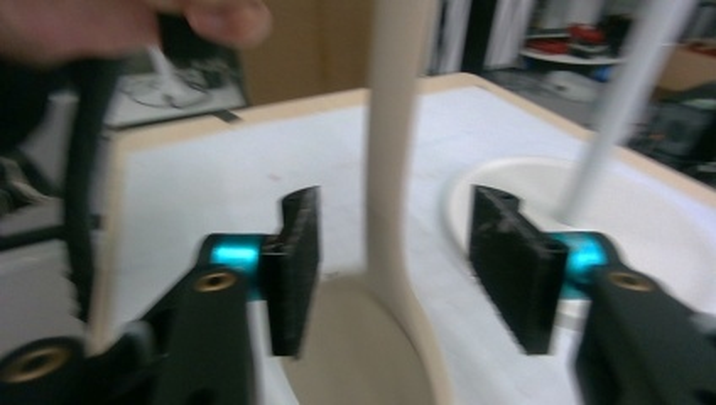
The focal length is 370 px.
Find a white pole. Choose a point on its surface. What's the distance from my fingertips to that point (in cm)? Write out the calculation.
Where the fingertips would meet: at (386, 223), depth: about 11.2 cm
White pole: at (652, 36), depth: about 21.5 cm
Forward = object depth - fingertip depth = 21.5 - 11.2 = 10.3 cm
Right of the fingertips: about 16.5 cm
Down from the fingertips: about -10.4 cm
Straight-line distance = sqrt(forward^2 + right^2 + down^2) = sqrt(10.3^2 + 16.5^2 + (-10.4)^2) = 22.1 cm
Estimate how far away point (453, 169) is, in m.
0.396
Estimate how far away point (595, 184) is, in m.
0.279
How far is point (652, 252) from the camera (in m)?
0.281
